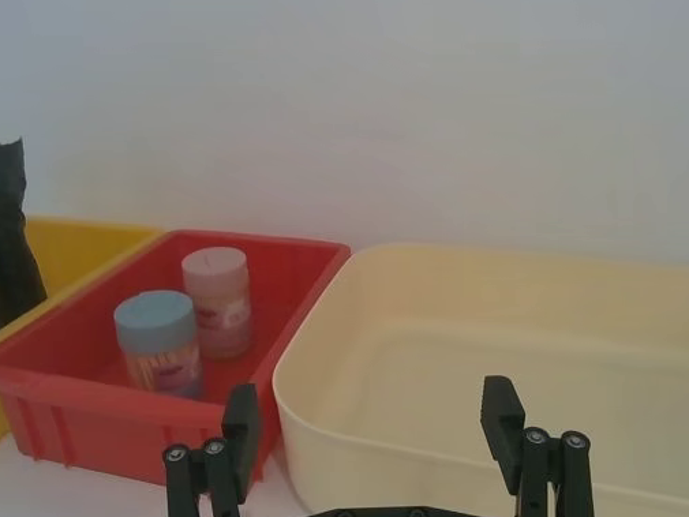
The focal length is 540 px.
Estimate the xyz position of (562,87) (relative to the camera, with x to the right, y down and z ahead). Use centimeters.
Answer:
(16.3, -12.7, 40.4)

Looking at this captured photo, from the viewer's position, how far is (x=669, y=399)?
1.188ft

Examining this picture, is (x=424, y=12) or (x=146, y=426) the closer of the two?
(x=146, y=426)

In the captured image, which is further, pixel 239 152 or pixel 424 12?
pixel 239 152

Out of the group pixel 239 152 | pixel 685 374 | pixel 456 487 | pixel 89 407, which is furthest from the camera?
pixel 239 152

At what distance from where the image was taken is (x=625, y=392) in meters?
0.370

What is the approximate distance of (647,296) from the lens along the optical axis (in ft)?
1.292

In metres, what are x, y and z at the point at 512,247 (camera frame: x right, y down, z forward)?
(0.144, -0.009, 0.464)

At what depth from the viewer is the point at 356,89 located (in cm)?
44.9

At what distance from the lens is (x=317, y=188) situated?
1.628 ft

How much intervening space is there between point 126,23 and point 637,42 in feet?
1.363

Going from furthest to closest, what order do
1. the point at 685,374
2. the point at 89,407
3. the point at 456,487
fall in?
the point at 685,374, the point at 89,407, the point at 456,487

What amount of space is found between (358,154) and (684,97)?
0.246m

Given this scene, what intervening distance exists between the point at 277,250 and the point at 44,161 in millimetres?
294

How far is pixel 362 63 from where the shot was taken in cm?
43.9

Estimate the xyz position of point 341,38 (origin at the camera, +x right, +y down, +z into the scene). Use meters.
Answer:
(-0.002, -0.176, 0.436)

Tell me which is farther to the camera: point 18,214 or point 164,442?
point 18,214

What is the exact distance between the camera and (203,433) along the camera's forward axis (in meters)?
0.271

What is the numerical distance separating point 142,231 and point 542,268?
0.348 m

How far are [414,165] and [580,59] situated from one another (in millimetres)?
147

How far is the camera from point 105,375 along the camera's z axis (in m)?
0.400

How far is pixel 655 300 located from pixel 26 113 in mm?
601

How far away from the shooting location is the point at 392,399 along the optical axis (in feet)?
1.237
